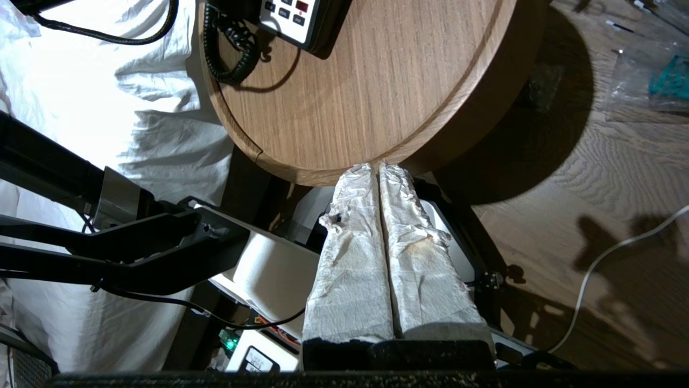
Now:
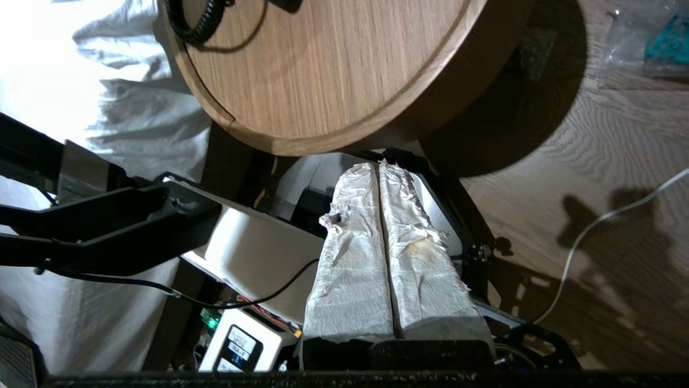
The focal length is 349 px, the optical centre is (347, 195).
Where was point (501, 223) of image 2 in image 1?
[513, 250]
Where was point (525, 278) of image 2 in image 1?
[539, 306]
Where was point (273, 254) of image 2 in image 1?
[294, 278]
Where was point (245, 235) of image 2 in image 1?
[270, 259]
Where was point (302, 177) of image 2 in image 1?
[318, 203]
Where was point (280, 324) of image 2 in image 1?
[296, 346]
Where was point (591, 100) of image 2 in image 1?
[599, 132]
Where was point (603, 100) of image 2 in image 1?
[611, 132]
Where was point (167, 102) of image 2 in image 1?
[193, 131]
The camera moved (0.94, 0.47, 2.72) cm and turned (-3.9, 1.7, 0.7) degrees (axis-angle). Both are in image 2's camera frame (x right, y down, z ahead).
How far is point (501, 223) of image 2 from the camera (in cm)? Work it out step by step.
Match in image 1: (513, 250)
Lens distortion: small
Without the rotation = (513, 250) rotated by (3.9, -1.7, -0.7) degrees = (500, 223)
Parallax in x = 500 - 501 = -1 px, too small to triangulate
Estimated depth ≈ 82.8 cm
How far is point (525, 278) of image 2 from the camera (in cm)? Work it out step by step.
Match in image 1: (539, 306)
Lens distortion: small
Without the rotation = (539, 306) rotated by (3.9, -1.7, -0.7) degrees = (523, 277)
Parallax in x = 523 - 525 = -2 px, too small to triangulate
Estimated depth ≈ 82.1 cm
